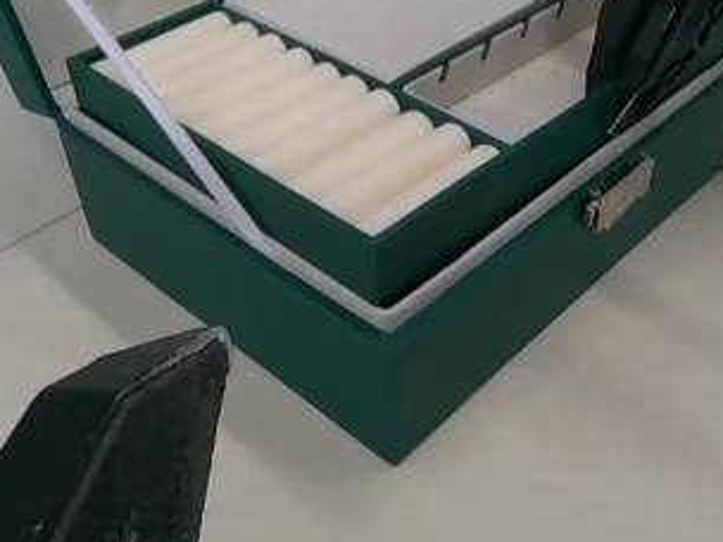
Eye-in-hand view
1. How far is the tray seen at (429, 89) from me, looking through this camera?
Relative to the camera, the tray seen at (429, 89) sits at a depth of 33.4 centimeters.
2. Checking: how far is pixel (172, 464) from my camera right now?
Pixel (172, 464) is at a depth of 8.5 centimeters.
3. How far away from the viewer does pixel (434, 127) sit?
The depth of pixel (434, 127) is 31.3 centimeters.
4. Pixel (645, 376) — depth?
The distance between the lens and pixel (645, 376) is 31.3 centimeters.
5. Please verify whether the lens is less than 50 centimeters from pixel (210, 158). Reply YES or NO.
YES.
